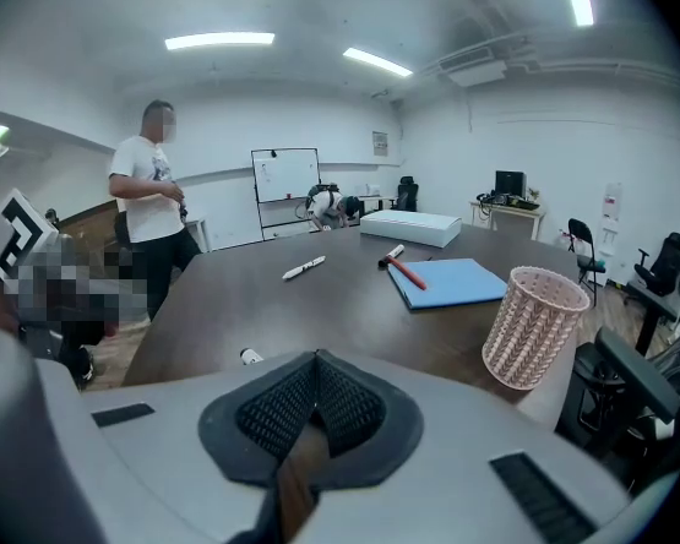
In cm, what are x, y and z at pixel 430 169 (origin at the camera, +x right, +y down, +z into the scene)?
(202.9, -218.8, 356.2)

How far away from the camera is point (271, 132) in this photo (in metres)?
2.647

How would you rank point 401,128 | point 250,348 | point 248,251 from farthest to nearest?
1. point 401,128
2. point 248,251
3. point 250,348

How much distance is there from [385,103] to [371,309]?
5.237 metres

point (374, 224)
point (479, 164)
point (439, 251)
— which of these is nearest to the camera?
point (439, 251)

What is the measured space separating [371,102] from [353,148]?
1.331 metres

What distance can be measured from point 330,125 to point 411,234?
147.78 inches

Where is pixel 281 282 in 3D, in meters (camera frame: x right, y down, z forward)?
(-0.121, 0.022, 0.370)

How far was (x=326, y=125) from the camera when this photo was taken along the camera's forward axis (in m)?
3.042

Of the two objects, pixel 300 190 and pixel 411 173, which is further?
pixel 411 173

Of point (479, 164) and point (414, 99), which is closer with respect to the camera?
point (479, 164)

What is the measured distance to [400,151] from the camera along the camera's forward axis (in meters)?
4.054

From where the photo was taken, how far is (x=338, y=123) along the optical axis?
313.2 centimetres

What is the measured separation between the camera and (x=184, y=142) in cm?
200.7

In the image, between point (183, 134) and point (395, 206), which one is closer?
point (183, 134)

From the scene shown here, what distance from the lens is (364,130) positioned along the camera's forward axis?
11.302 feet

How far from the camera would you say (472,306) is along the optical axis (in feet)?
0.878

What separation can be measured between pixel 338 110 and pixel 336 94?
367 millimetres

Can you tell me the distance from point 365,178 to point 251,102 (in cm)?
278.1

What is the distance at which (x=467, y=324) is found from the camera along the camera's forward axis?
0.236m

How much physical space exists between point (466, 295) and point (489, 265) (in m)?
0.205

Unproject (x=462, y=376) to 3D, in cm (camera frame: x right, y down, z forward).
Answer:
(12.9, 10.9, 16.6)

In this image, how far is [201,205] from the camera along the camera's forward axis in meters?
2.545
